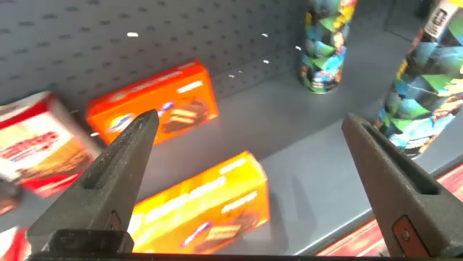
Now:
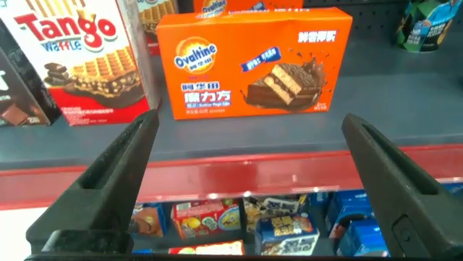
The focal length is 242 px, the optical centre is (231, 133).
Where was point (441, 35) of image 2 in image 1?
[338, 76]
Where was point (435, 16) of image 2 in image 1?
[329, 67]
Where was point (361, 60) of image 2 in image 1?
[280, 127]
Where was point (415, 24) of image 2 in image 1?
[315, 74]
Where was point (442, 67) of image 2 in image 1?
[346, 114]
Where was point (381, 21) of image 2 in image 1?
[286, 65]
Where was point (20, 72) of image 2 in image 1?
out of view
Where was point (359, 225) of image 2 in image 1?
hidden
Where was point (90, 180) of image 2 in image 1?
on the gripper
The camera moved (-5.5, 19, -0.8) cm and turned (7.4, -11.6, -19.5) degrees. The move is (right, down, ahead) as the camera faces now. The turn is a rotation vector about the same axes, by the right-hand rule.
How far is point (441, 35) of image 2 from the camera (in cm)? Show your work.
Match in image 1: (338, 76)
Lens distortion: small
With the camera's turn undone = (338, 76) rotated by (-7.4, 11.6, 19.5) degrees = (410, 155)
Shift in y = 155 − 35 = 120 px
Pixels from centre = 155 − 133 = 22 px
Depth = (focal length × move down − pixels from centre × move ahead) ÷ shift = (242 × 19 − 22 × (-0.8)) ÷ 120 = (4598 − (-17.6)) ÷ 120 = 4615.6 ÷ 120 = 38.5 cm
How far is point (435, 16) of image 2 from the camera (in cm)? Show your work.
Match in image 1: (329, 67)
Lens distortion: small
With the camera's turn undone = (329, 67) rotated by (-7.4, 11.6, 19.5) degrees = (402, 142)
Shift in y = 142 − 16 = 126 px
Pixels from centre = 142 − 133 = 9 px
Depth = (focal length × move down − pixels from centre × move ahead) ÷ shift = (242 × 19 − 9 × (-0.8)) ÷ 126 = (4598 − (-7.2)) ÷ 126 = 4605.2 ÷ 126 = 36.5 cm
